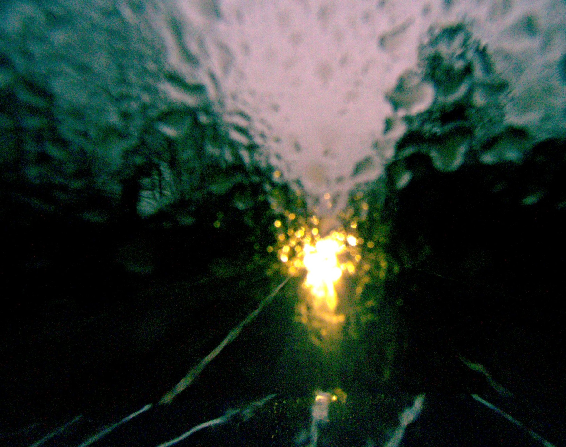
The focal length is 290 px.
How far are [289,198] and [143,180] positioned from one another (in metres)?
63.2

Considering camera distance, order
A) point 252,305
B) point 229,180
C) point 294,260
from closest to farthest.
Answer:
point 252,305
point 294,260
point 229,180

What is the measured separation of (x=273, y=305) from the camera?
784cm

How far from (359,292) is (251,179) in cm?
2957

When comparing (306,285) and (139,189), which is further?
(139,189)

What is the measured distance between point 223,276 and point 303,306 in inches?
363

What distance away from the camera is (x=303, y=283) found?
11.8m

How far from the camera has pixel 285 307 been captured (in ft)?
24.8

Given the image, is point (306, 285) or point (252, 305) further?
point (306, 285)

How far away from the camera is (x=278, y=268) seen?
18.9 metres

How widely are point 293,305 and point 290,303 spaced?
25cm

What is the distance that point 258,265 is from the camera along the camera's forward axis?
72.6 ft

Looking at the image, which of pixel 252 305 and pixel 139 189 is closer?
pixel 252 305

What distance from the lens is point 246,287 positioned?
11560 mm

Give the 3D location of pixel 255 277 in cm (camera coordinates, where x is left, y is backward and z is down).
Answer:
(133, -1459, 266)

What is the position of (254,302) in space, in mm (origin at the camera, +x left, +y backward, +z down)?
(818, -8549, 2282)

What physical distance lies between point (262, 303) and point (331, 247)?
88.2 ft

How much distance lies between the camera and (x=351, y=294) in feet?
28.3

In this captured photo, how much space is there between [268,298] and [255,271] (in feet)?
28.7

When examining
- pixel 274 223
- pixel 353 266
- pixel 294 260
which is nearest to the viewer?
pixel 353 266

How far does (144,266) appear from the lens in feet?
51.5

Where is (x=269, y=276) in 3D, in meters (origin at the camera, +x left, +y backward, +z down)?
(0.69, -14.99, 2.66)

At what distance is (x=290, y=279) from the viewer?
13.2 m
